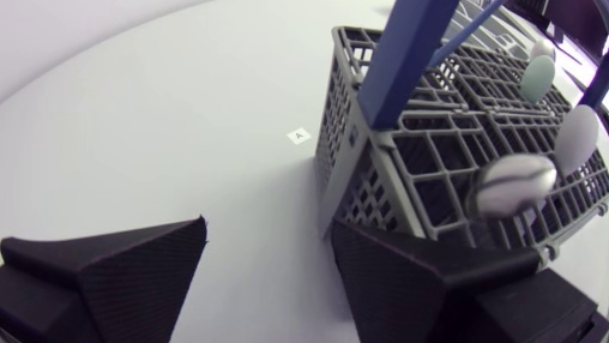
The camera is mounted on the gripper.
<question>Are the camera and pixel x=132, y=11 separated by more than 19 cm? Yes or no?</question>
<answer>Yes.</answer>
<question>Are the camera and pixel x=152, y=11 separated by more than 24 cm? Yes or no?</question>
<answer>Yes.</answer>
<question>Are the camera and pixel x=227, y=131 separated by more than 40 cm? Yes or no?</question>
<answer>No.</answer>
<question>Are the camera and pixel x=219, y=74 separated by more than 40 cm? Yes or no?</question>
<answer>No.</answer>
